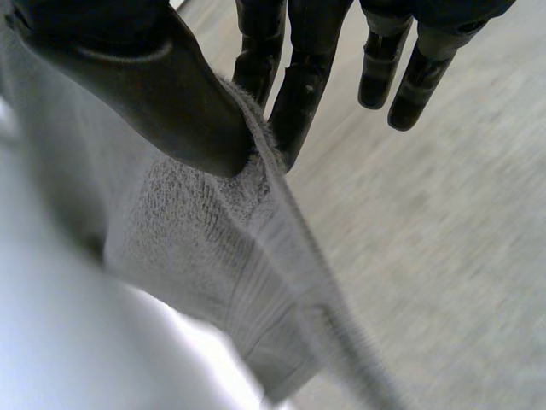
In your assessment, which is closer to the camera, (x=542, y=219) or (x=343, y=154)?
(x=542, y=219)

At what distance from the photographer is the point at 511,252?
492 millimetres

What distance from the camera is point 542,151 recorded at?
0.504m

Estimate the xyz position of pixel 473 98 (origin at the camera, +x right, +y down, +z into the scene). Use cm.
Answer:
(34.2, -17.4, 55.9)

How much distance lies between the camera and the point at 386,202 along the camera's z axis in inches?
22.84

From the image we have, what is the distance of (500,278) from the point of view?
0.491 metres

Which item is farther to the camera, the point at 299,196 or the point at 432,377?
the point at 299,196

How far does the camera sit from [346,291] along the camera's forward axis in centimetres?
57.5

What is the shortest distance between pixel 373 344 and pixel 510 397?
0.187 metres

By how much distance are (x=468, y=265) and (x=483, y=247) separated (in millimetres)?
35

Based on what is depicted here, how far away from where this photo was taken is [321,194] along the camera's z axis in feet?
2.069

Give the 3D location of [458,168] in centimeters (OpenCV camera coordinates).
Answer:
(30.8, -5.5, 54.6)

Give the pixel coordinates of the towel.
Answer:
(229, 255)

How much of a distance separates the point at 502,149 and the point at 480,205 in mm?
97

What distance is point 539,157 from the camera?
50.4 centimetres

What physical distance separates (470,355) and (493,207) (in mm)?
223

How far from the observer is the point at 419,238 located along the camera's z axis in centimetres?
54.7
